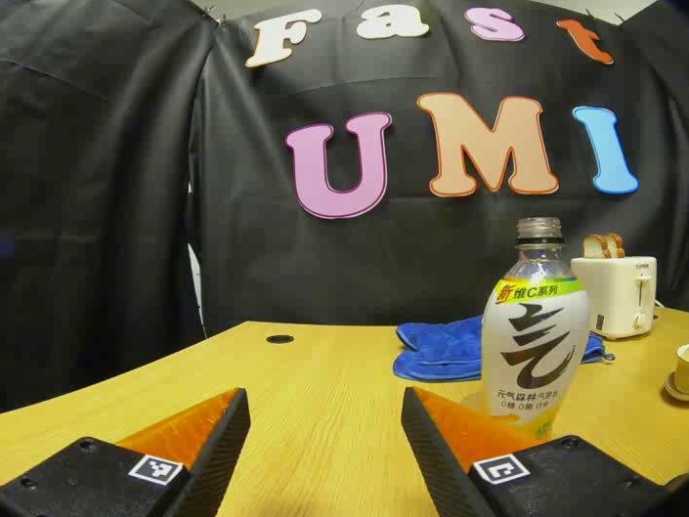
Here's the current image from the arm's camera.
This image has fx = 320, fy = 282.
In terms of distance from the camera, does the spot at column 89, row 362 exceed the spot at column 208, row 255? no
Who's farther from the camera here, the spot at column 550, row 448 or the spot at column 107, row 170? the spot at column 107, row 170
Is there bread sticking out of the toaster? Yes, bread is sticking out of the top of the toaster.
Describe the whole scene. A two-fingered gripper with orange inner surfaces reaches over a light wooden table. On the right side of the table are an uncapped drink bottle, a blue cloth-like item, a cream toaster with bread in it, and part of a small cup. A black curtain behind the table carries colorful letters spelling "Fast UMI".
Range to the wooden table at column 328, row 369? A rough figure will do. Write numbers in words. forty-five centimetres
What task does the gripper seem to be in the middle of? Possibly approaching a bottle to grasp it
